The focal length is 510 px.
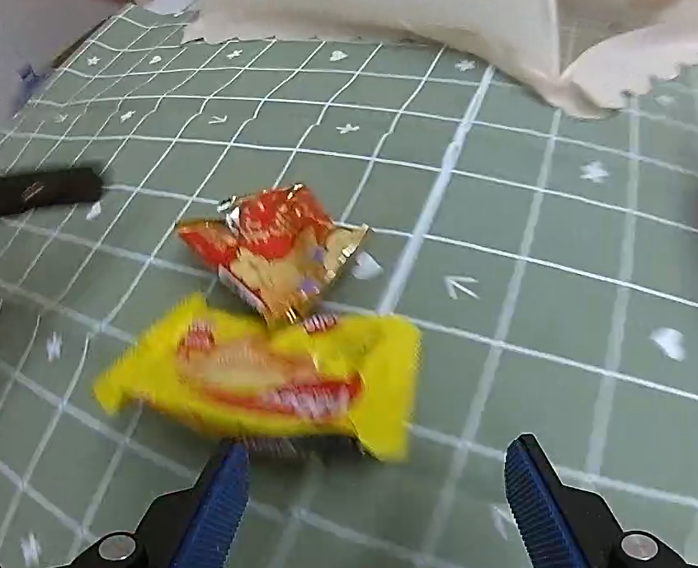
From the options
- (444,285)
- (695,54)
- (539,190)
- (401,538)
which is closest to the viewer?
(401,538)

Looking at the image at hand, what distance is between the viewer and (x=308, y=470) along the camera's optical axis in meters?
0.189

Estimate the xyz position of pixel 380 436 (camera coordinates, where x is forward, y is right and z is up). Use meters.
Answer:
(0.167, 0.011, -0.051)

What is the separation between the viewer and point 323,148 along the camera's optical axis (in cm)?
29.8

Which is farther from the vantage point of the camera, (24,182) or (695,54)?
(695,54)

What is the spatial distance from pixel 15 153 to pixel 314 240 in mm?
367

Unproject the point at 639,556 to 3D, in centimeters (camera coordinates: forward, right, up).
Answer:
(6.3, 4.6, -4.3)

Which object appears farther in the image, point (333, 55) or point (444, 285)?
point (333, 55)

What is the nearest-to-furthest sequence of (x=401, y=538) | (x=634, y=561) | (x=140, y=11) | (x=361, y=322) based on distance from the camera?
(x=634, y=561), (x=401, y=538), (x=361, y=322), (x=140, y=11)

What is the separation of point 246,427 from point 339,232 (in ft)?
0.341

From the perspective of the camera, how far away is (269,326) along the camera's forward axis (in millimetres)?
209

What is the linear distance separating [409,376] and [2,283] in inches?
11.35

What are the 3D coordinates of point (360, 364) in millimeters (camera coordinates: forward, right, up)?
(188, 4, -30)

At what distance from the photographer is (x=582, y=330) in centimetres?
20.1

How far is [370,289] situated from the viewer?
0.233 meters

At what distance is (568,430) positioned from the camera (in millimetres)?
178

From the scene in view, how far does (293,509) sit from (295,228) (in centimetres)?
12.4

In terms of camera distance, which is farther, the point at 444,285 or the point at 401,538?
the point at 444,285

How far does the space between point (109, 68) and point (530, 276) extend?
1.525 feet

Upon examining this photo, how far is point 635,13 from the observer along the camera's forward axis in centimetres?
30.5

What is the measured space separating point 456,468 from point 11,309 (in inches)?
11.16

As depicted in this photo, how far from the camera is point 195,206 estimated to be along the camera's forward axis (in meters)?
0.291

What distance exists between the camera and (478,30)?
1.020 feet
